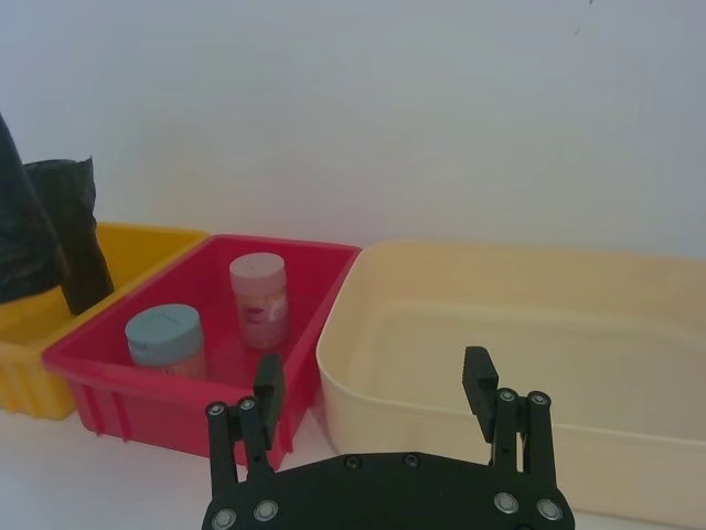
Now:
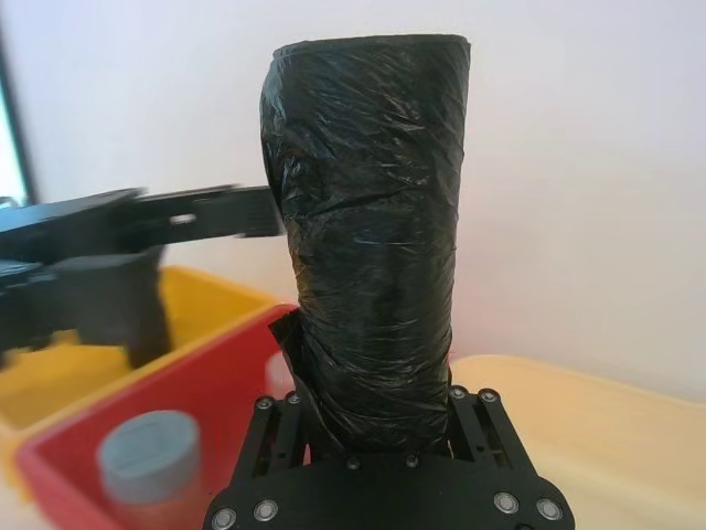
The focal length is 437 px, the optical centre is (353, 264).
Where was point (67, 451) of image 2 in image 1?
[81, 356]
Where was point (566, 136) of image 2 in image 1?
[425, 69]
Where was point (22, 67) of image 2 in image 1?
out of view
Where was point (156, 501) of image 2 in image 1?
[182, 362]
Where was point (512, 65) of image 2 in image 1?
[380, 16]
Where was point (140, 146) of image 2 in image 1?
[21, 109]
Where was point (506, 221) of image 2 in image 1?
[390, 140]
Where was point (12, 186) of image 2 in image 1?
out of view
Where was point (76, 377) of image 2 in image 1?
[26, 332]
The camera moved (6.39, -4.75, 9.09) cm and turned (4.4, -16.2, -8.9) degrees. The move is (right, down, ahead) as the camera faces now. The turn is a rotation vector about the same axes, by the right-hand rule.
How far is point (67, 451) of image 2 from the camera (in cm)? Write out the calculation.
Match in image 1: (81, 356)
Lens distortion: small
With the camera's turn undone = (81, 356) rotated by (-4.4, 16.2, 8.9) degrees = (216, 348)
Parallax in x = 216 - 67 = 149 px
Pixels from centre = 216 - 353 = -137 px
Depth = (focal length * move right - pixels from centre * move ahead) / parallax = (437 * 6.39 - (-137) * 9.09) / 149 = (2792.43 - (-1245.33)) / 149 = 4037.76 / 149 = 27.1 cm
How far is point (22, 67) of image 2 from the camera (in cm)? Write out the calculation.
Match in image 1: out of view, so can't triangulate
Depth by eye ~ 69.7 cm
